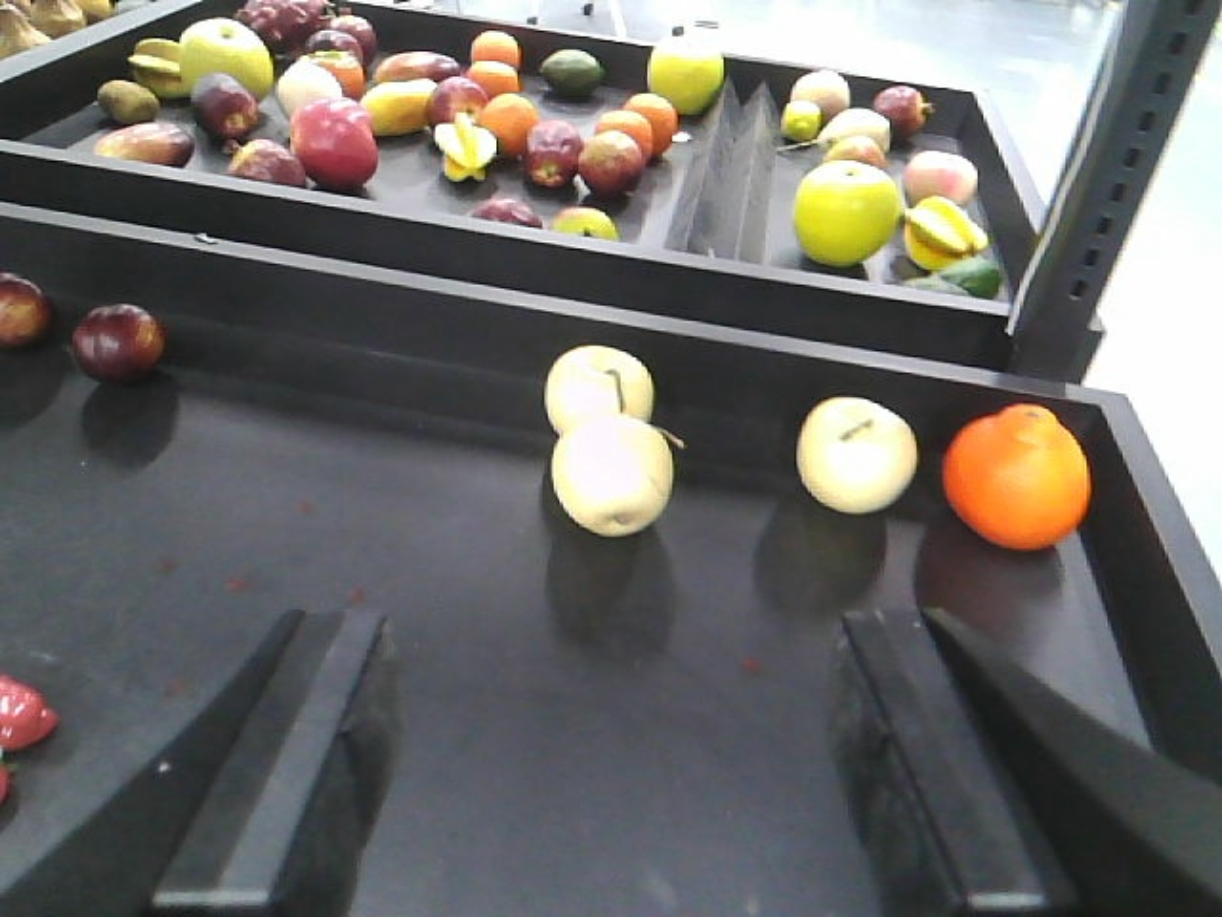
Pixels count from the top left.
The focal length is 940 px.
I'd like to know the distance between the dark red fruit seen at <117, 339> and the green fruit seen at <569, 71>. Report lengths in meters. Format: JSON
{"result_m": 0.859}

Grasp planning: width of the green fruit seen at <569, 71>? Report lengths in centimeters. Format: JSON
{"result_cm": 7.8}

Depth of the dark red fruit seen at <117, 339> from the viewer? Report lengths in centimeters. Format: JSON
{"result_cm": 71.2}

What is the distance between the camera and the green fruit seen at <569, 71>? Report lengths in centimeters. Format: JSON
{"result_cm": 137.4}

